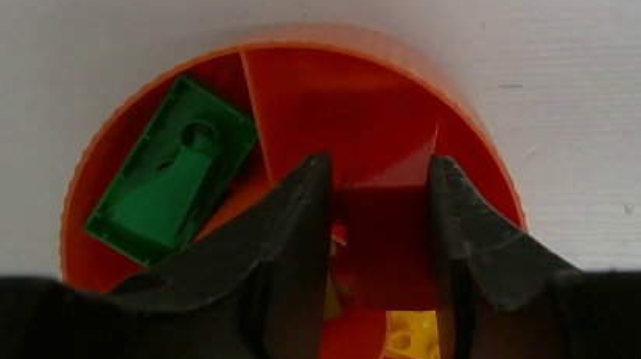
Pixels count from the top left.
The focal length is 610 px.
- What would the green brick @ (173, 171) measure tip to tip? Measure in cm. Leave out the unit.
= 6.0
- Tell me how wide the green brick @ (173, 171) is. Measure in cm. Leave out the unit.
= 3.3
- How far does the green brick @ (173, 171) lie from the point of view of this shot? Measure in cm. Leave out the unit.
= 18.3
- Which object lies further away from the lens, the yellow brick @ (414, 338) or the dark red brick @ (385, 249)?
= yellow brick
